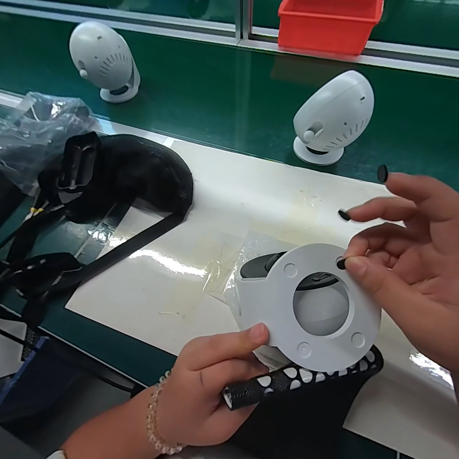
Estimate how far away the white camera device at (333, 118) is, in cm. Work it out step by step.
Edge pixels: (367, 79), (298, 157)
Actual size ≈ 17.2 cm
Size in pixels = √((367 - 298)² + (157 - 79)²) = 104 px
Focal length ≈ 210 px
Depth = focal length · actual size / size in pixels = 210 · 17.2 / 104 = 34.7 cm
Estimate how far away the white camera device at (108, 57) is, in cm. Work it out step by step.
Edge pixels: (84, 21), (127, 101)
Actual size ≈ 20.1 cm
Size in pixels = √((127 - 84)² + (101 - 21)²) = 91 px
Depth = focal length · actual size / size in pixels = 210 · 20.1 / 91 = 46.4 cm
